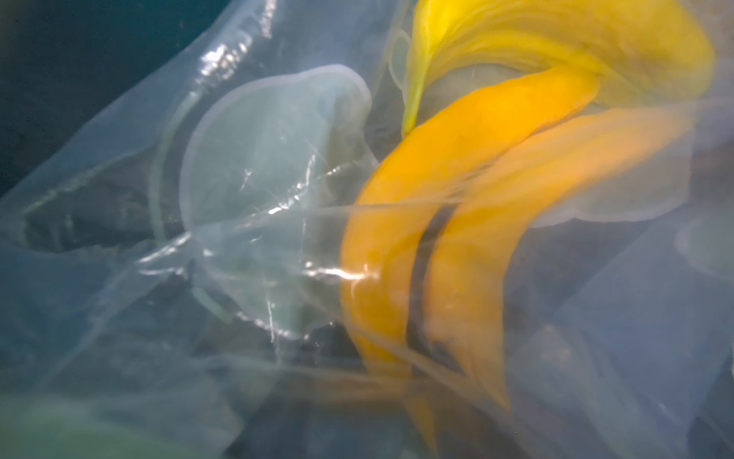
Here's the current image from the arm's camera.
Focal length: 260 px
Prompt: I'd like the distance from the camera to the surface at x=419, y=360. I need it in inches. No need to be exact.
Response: 4

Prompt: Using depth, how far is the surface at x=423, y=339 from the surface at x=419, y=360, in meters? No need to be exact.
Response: 0.01

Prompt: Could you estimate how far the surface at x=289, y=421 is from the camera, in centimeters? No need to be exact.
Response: 6

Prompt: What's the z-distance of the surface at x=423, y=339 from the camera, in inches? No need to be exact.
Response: 4

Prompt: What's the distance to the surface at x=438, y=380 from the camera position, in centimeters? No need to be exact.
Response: 8

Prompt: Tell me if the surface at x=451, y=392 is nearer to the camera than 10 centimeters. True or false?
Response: True

